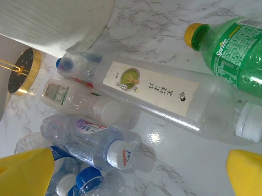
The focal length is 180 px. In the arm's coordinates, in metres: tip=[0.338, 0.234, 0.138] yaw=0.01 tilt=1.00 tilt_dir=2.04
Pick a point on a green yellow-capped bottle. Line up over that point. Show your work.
Green yellow-capped bottle: pixel (246, 57)
Going straight down, the gripper lands at: (206, 164)
Error right in the picture ≈ 0.060 m
Error up in the picture ≈ 0.076 m
Picture right, in the arm's axes = (cos(yaw), sin(yaw)) = (cos(0.01), sin(0.01)) = (1.000, 0.010)
Picture up, in the arm's axes = (-sin(yaw), cos(yaw)) = (-0.010, 1.000)
Move = error right × picture right + error up × picture up = 0.060 × (1.000, 0.010) + 0.076 × (-0.010, 1.000) = (0.059, 0.077) m
Goal = tip + move = (0.338, 0.234) + (0.059, 0.077) = (0.397, 0.311) m
Length of the move = √(0.059² + 0.077²) = 0.097 m
Lined up before moving (within 0.02 m)? 0.097 ≥ 0.02, so no
